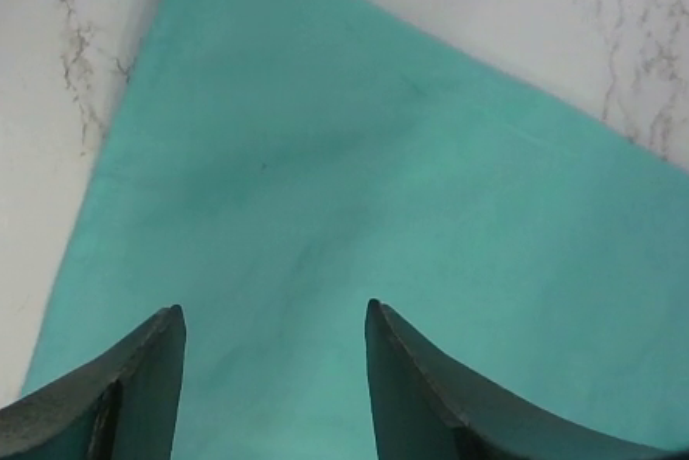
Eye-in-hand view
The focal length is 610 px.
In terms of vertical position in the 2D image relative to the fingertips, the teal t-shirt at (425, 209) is further up.
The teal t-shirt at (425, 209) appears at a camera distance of 30.5 cm.
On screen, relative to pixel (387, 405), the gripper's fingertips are higher.
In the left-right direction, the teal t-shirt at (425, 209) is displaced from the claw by 7.6 cm right.
